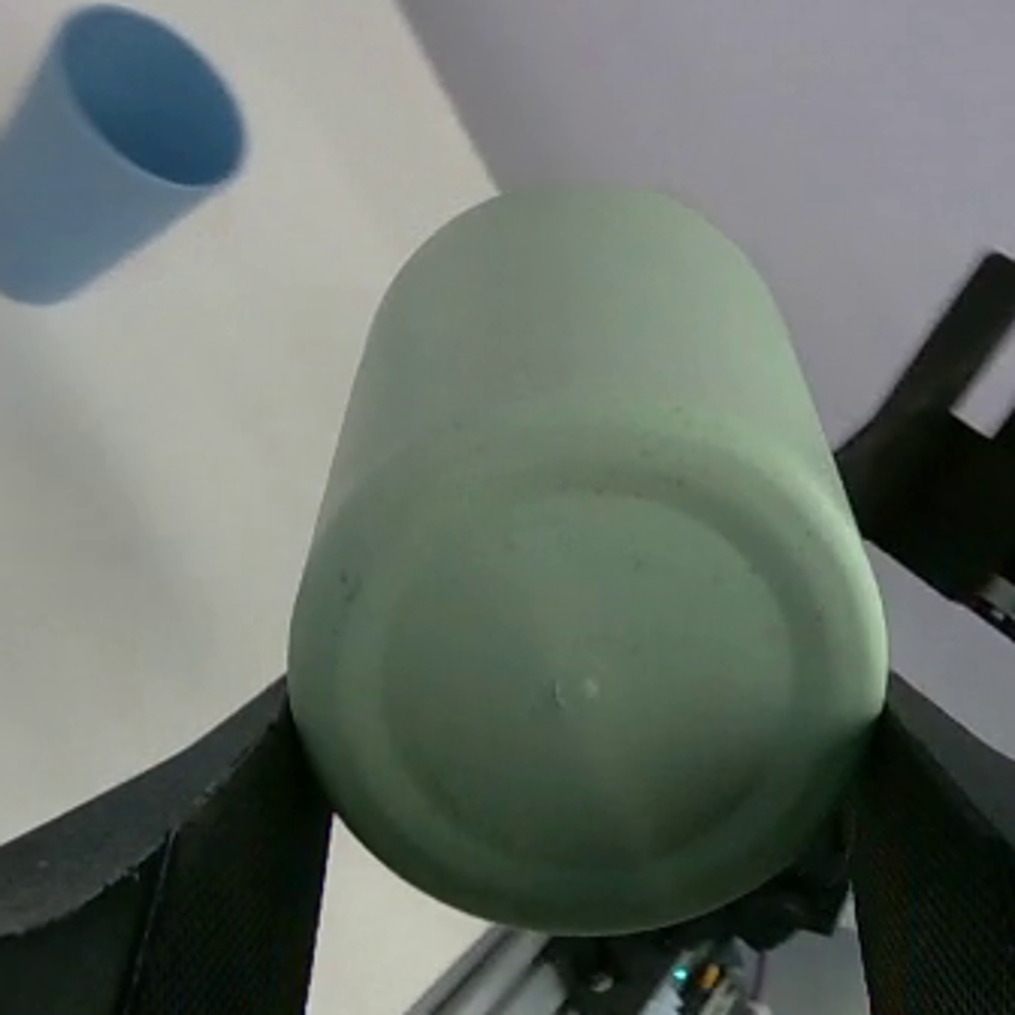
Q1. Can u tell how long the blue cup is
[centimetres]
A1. about 13.7cm

